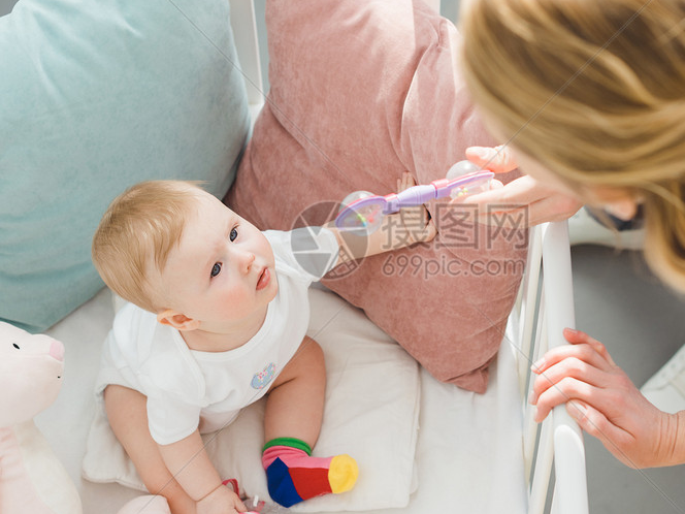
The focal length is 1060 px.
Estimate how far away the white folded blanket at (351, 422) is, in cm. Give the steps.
Endpoints: (95, 401), (420, 401)
Physical span ≈ 35.4 cm
Span in the image = 420 - 95 = 325 px
Depth = focal length * physical span / span in the image = 1060 * 35.4 / 325 = 115.5 cm
